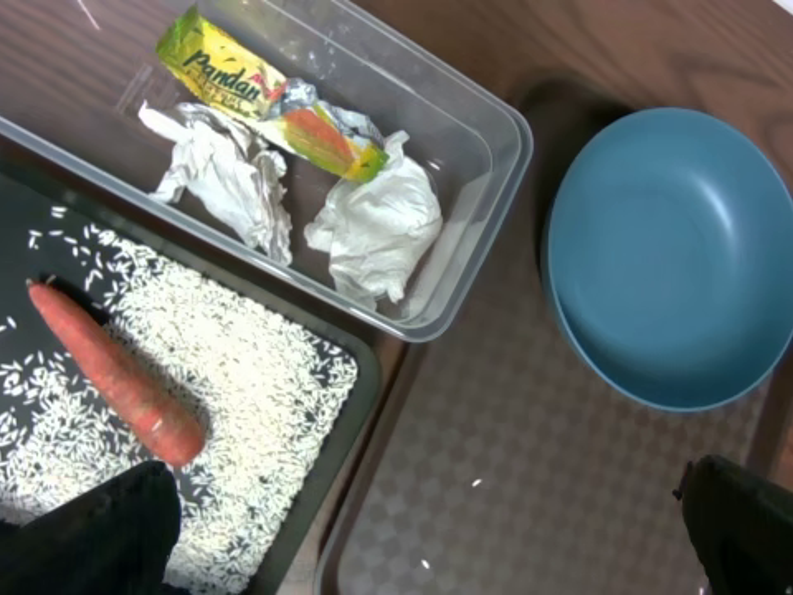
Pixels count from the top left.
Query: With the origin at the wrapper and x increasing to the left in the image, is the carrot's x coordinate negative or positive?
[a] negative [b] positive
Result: [b] positive
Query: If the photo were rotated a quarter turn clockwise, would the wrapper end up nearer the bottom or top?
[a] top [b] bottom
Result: [a] top
